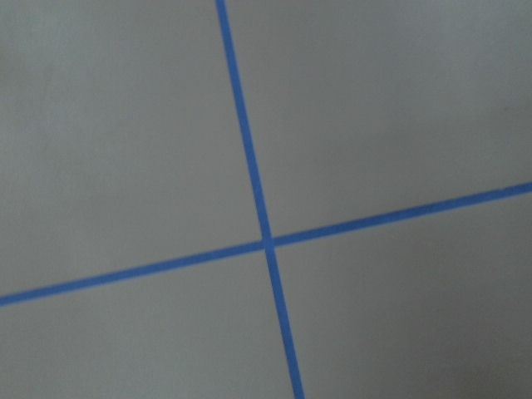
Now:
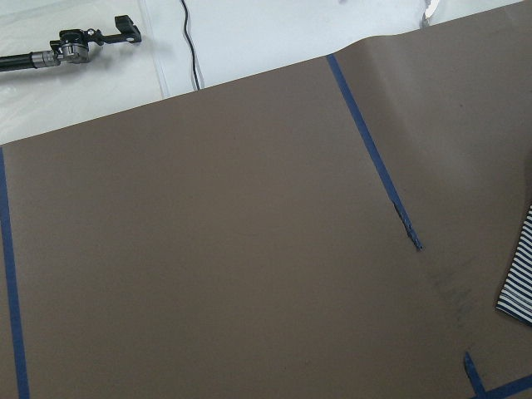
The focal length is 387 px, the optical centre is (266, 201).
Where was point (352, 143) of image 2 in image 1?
out of view
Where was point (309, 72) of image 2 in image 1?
out of view
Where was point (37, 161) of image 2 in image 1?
out of view
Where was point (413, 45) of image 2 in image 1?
out of view
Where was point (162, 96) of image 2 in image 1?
out of view
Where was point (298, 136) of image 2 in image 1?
out of view
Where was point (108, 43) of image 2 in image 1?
out of view
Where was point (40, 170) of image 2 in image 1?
out of view
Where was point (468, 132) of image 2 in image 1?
out of view
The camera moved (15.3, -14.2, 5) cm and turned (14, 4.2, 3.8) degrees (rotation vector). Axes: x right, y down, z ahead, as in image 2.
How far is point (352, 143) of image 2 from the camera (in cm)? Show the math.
In image 1: out of view, so can't triangulate
Depth ≈ 43.7 cm
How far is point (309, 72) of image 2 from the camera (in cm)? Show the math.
In image 1: out of view, so can't triangulate
Depth ≈ 46.7 cm
